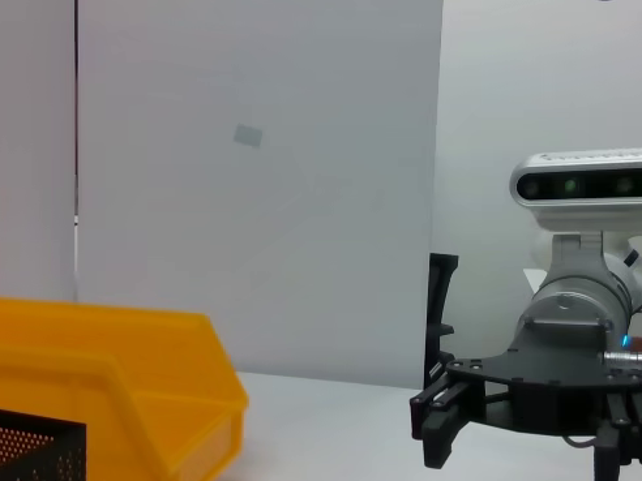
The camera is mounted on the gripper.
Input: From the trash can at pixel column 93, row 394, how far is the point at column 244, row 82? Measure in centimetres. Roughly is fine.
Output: 49 cm
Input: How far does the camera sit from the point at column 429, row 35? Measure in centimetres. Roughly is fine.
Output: 82 cm
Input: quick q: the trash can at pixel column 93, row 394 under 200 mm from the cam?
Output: no
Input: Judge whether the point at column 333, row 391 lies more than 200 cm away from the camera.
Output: no
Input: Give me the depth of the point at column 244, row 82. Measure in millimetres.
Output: 852 mm
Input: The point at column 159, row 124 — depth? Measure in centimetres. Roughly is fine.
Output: 87 cm
